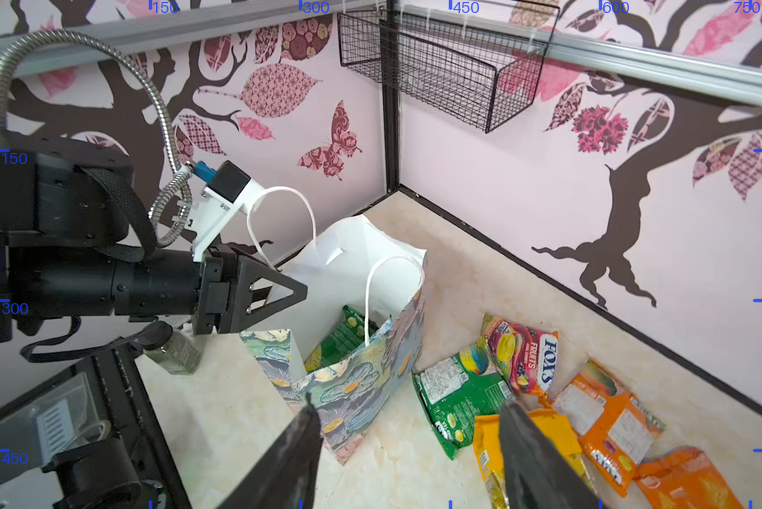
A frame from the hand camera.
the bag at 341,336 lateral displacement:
left 10 centimetres
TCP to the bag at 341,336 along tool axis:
31 centimetres
